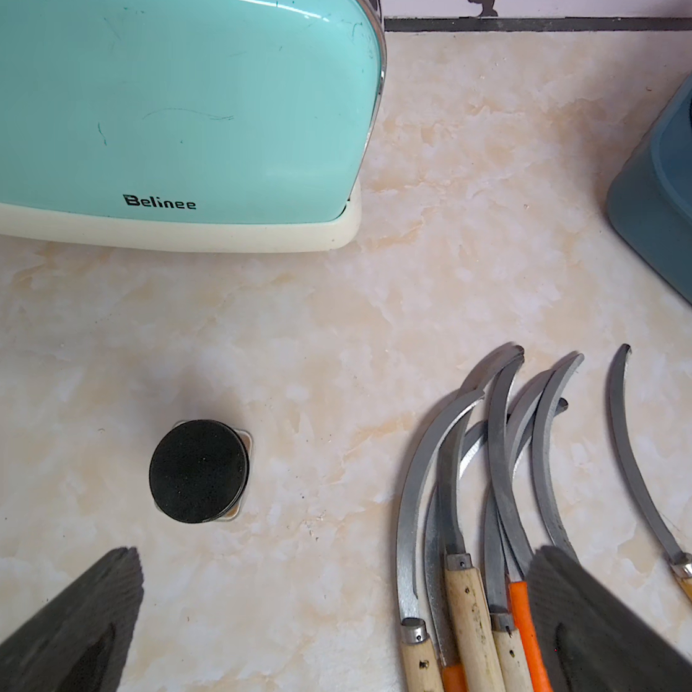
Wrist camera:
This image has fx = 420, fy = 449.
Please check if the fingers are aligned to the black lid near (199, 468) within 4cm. no
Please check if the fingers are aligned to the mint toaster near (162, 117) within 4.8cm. no
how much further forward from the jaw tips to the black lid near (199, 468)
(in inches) 3.0in from the fingertips.
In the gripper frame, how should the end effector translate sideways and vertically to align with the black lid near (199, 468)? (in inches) Move 2.3in to the left and 1.7in down.
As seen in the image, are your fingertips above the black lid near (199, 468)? No.
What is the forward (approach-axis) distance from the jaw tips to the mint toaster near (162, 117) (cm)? About 16.1cm.
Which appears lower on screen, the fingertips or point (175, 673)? Point (175, 673) is lower in the image.
